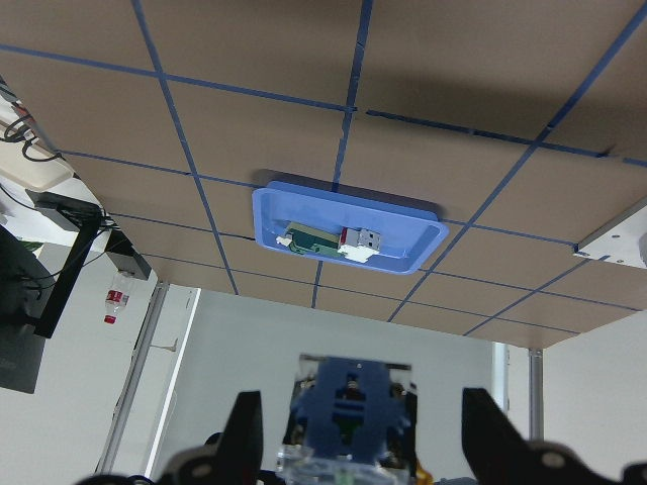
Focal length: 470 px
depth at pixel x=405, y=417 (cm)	13
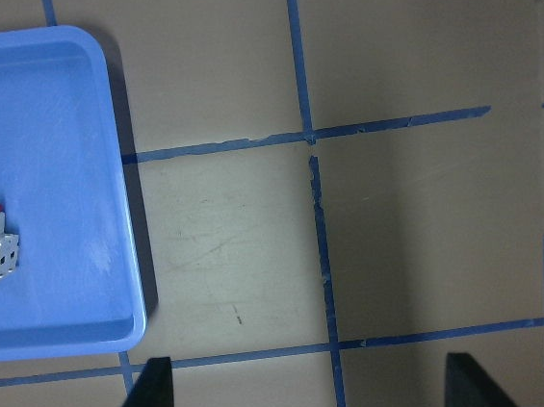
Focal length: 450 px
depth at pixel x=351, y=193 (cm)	47
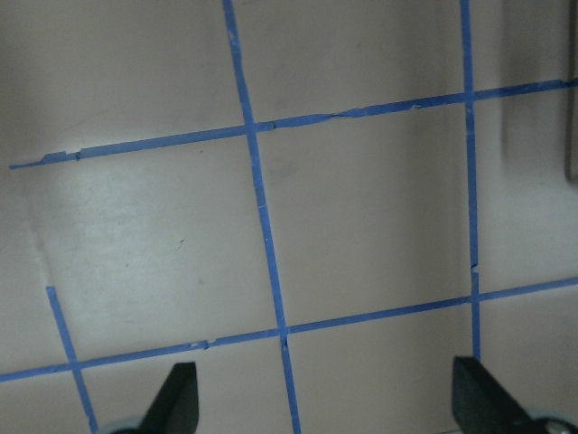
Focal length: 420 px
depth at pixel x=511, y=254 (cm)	50
